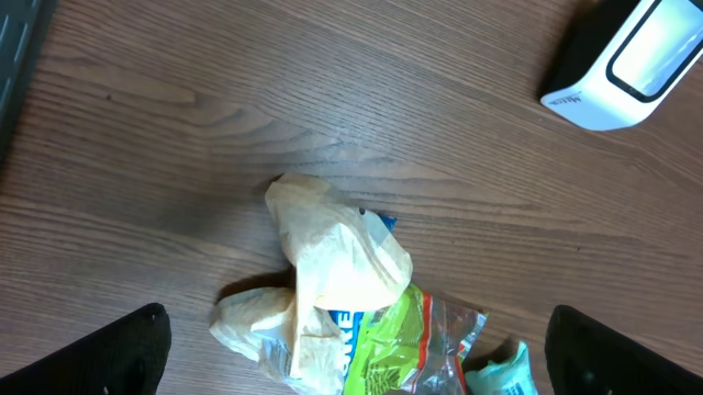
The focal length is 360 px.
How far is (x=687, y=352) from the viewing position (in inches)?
20.21

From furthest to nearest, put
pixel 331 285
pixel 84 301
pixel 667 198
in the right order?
pixel 667 198
pixel 84 301
pixel 331 285

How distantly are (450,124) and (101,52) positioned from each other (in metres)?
0.310

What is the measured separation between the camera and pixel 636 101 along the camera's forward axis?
0.331m

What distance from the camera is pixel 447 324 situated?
1.213 ft

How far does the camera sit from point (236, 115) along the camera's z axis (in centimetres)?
31.0

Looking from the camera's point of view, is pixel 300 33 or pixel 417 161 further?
pixel 417 161

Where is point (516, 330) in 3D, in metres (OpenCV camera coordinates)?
(0.199, 0.160, 0.429)

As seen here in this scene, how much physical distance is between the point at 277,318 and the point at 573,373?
9.65 inches

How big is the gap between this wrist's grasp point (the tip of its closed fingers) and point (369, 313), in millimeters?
245

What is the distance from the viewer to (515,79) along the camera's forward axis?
36.8 cm

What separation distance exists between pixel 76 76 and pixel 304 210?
20.7 centimetres

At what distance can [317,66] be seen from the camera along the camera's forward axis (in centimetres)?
31.9

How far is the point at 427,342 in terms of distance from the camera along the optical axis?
363 millimetres

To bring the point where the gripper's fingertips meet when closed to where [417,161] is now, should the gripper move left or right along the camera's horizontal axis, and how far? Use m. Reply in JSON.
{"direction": "right", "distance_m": 0.067}

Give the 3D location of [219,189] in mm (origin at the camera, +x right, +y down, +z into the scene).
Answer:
(-118, -8, 317)

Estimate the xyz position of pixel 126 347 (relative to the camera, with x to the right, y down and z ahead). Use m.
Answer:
(-0.049, 0.033, 0.078)

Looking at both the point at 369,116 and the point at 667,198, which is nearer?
the point at 369,116

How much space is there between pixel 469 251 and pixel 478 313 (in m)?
0.068

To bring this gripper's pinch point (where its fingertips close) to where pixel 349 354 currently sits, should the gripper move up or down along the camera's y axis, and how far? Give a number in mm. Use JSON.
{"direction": "down", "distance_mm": 112}

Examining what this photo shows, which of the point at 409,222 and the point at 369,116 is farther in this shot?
the point at 409,222

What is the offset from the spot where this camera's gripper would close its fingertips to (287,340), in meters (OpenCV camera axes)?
(-0.051, 0.080, 0.190)

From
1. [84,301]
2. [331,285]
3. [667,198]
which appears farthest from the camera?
[667,198]

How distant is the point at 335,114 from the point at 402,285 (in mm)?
166

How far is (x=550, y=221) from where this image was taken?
1.350ft

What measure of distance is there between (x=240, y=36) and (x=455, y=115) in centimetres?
21.4

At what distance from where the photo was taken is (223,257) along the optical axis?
1.080 ft
